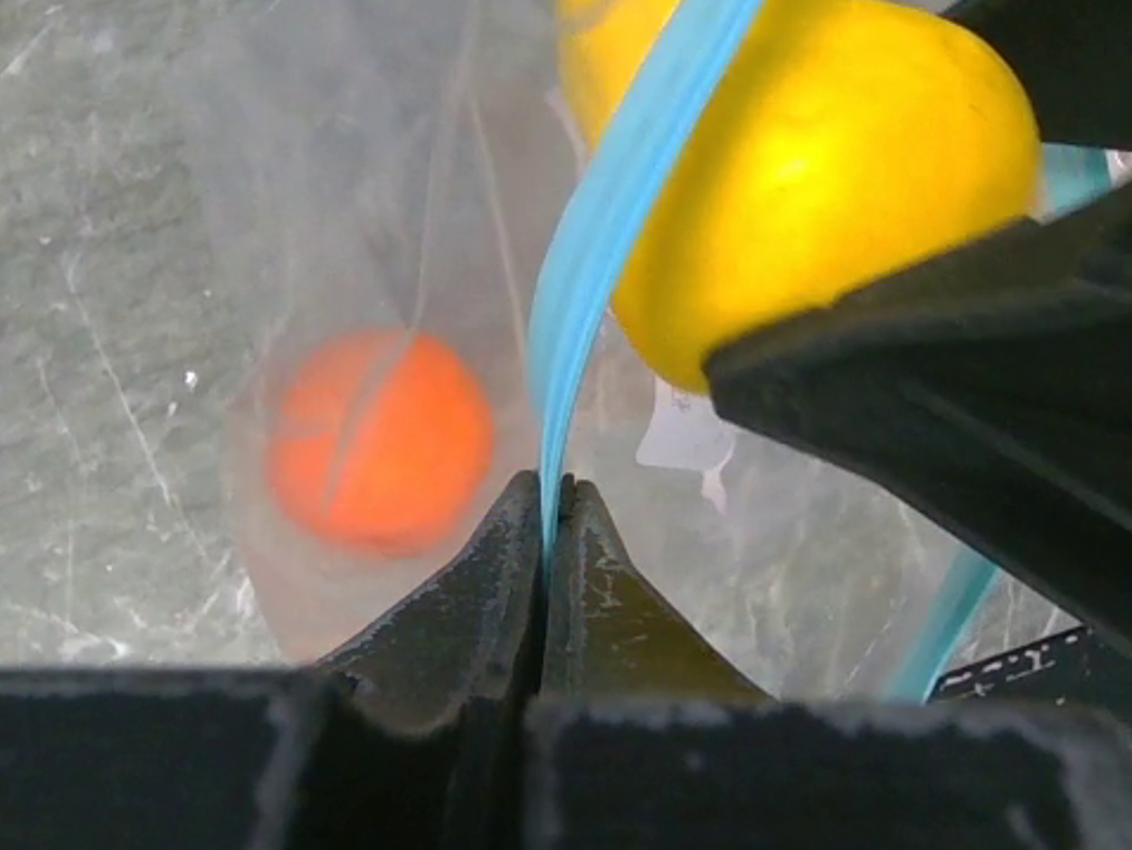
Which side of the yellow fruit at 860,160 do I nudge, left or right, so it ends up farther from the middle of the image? left
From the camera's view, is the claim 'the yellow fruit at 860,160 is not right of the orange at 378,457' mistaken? yes
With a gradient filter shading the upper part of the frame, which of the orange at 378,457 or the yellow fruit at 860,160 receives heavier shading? the yellow fruit
